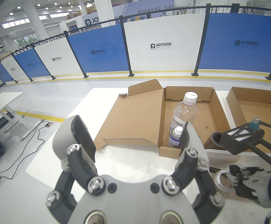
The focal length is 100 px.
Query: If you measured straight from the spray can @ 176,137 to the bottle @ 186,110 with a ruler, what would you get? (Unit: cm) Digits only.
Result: 7.8
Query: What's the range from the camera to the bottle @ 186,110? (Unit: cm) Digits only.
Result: 27.2
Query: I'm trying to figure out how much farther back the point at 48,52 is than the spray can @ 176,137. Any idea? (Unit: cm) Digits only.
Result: 248.2
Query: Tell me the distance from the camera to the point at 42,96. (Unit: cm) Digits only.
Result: 254.0
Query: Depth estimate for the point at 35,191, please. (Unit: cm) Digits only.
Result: 108.4
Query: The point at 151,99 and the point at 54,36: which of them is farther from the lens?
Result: point at 54,36
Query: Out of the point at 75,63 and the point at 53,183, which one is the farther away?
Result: point at 75,63
